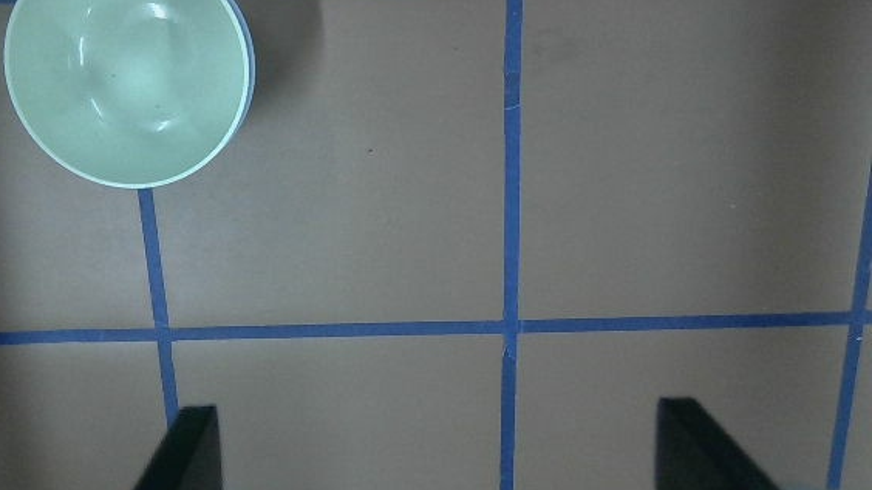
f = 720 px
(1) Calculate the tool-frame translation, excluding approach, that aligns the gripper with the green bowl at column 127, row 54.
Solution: left: 17.2 centimetres and up: 9.0 centimetres
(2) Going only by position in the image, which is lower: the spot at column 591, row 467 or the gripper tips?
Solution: the spot at column 591, row 467
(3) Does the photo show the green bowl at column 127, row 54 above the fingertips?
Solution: yes
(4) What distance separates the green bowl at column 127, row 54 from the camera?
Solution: about 45.4 centimetres
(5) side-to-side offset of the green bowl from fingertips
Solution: left: 17.2 centimetres
